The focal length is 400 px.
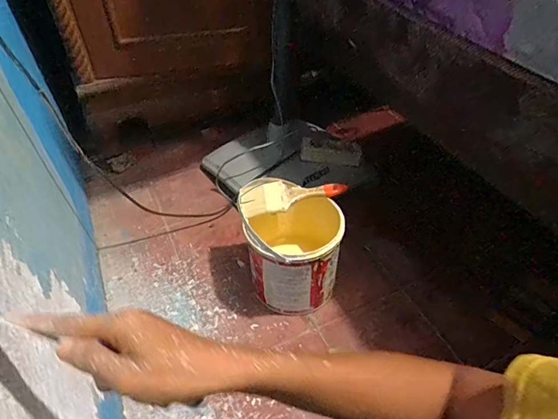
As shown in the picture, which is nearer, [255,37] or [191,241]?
[191,241]

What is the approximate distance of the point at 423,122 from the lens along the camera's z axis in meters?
0.78

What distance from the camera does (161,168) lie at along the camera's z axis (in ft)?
3.89

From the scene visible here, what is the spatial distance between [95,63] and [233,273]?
633 millimetres

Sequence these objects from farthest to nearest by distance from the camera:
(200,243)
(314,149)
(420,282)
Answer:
(314,149) > (200,243) > (420,282)

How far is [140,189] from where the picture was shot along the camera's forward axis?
1.08 m

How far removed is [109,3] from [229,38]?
293mm

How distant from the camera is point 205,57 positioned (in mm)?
1088

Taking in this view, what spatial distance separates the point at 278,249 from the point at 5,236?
52.7 cm

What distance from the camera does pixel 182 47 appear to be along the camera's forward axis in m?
1.07

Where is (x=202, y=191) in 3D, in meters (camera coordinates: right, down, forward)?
(-0.202, -0.047, 1.055)

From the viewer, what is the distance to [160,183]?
110.1 centimetres

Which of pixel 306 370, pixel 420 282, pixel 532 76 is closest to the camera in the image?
pixel 306 370

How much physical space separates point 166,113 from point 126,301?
566mm

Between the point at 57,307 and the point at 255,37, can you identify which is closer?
the point at 57,307

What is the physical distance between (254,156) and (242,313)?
431mm

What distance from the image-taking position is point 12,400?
0.33m

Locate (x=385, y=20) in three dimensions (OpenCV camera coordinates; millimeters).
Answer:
(190, -335, 711)

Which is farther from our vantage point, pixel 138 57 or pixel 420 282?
pixel 138 57

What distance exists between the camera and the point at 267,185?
0.77 m

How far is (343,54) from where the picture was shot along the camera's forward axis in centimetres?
89.0

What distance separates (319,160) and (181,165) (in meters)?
0.43

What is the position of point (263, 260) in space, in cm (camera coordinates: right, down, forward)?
(-2.8, 9.0, 71.7)
